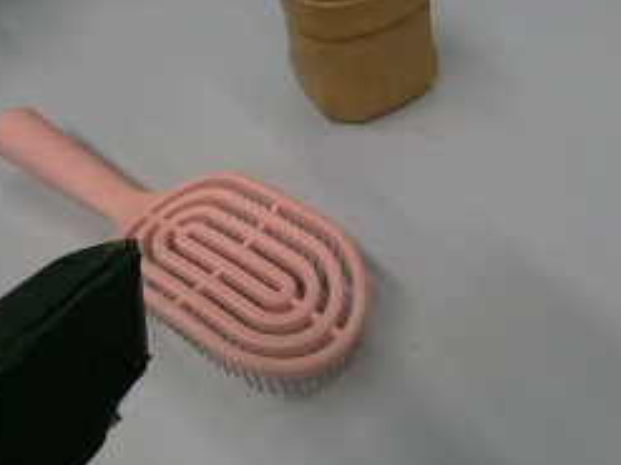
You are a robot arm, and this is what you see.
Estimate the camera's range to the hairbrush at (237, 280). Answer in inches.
8.7
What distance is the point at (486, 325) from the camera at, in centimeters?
23.1
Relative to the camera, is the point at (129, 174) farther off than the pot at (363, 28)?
yes
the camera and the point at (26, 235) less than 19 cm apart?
no
